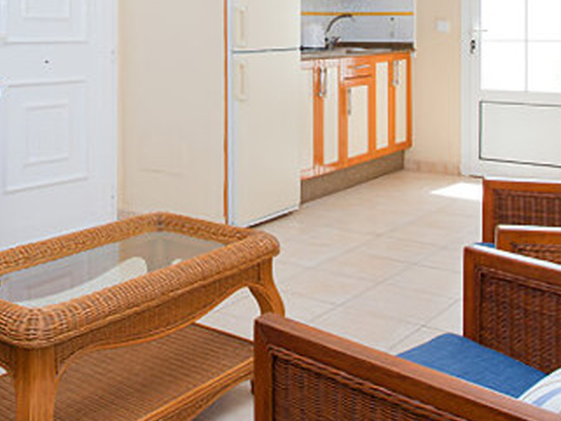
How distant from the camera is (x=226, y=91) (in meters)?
4.54

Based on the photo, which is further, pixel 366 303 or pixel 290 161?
pixel 290 161

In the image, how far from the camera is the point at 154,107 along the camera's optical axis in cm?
465

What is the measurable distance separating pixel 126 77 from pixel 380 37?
8.86ft

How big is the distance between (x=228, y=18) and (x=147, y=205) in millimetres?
1149

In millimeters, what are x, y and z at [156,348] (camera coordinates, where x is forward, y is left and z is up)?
(2605, 383, -420)

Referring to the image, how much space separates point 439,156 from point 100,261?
4.67 m

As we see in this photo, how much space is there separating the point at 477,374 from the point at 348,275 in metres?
2.23

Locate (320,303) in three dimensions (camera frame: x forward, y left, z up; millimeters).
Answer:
(3568, -162, -379)

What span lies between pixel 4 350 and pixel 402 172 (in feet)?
17.0

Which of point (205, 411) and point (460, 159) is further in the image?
point (460, 159)

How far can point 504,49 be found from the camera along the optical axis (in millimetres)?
6257

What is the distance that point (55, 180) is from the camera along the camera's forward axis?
14.3 ft

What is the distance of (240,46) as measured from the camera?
4567mm

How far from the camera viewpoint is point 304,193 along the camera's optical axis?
5.64 metres

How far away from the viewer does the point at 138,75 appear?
15.3ft

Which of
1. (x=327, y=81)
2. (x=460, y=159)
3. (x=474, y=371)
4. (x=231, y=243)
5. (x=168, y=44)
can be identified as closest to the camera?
(x=474, y=371)

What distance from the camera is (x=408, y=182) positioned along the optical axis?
6.34 m

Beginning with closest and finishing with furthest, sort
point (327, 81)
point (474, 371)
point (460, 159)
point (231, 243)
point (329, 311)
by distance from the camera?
1. point (474, 371)
2. point (231, 243)
3. point (329, 311)
4. point (327, 81)
5. point (460, 159)

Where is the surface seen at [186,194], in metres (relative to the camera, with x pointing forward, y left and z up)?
(4.63, 0.52, 0.09)

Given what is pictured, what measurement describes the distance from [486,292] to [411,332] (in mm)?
1314

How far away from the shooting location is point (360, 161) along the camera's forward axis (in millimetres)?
6024

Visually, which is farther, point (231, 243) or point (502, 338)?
point (231, 243)
